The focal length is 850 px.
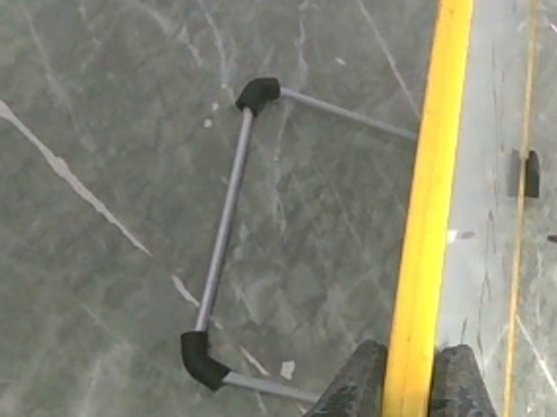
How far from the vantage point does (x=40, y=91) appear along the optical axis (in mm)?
378

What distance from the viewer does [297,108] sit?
0.43 m

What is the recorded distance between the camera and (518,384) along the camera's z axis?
42.2cm

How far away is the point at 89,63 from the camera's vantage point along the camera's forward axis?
0.39 metres

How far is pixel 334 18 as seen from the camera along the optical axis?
0.47 meters

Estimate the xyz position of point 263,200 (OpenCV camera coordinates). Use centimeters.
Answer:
(-0.5, -0.3, 40.0)

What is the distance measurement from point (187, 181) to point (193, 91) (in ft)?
0.15

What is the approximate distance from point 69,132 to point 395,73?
0.607ft

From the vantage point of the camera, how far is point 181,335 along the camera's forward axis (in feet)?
1.16

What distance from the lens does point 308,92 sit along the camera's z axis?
0.44 meters

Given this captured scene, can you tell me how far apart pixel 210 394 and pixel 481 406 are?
0.846 ft

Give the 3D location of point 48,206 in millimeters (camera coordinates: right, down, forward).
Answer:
(-88, 0, 359)

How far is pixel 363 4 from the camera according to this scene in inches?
19.11

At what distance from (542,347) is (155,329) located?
0.21m

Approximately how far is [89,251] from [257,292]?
0.234 feet

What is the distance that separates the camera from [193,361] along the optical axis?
1.149 ft

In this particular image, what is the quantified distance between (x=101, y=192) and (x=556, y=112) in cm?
29.7

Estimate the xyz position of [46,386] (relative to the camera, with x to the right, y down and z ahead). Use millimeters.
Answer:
(-83, 66, 329)
